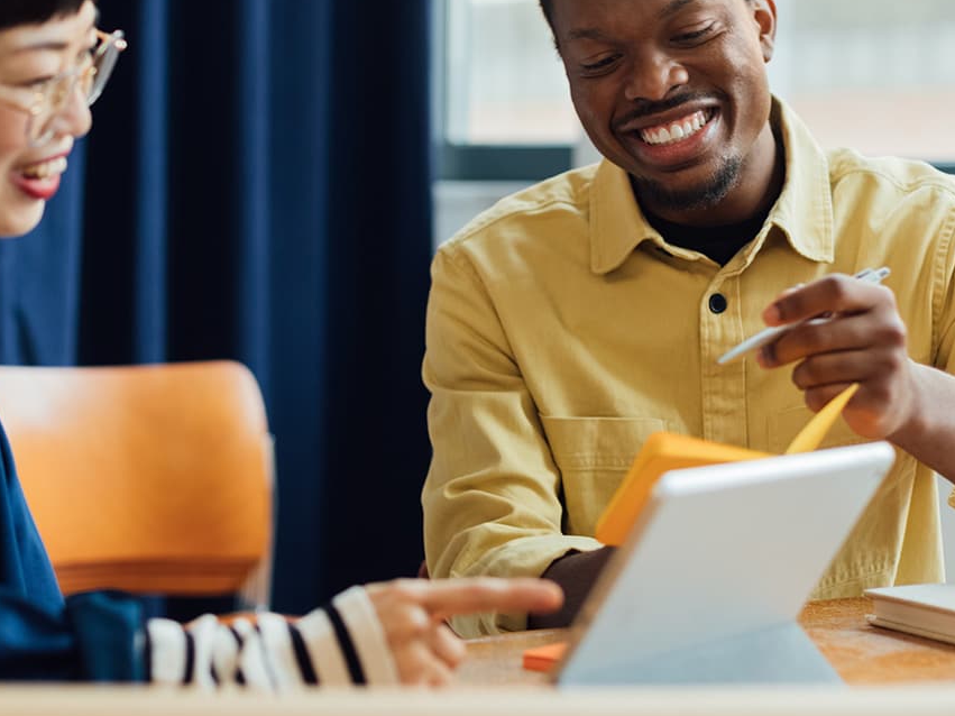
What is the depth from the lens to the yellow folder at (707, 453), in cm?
87.6
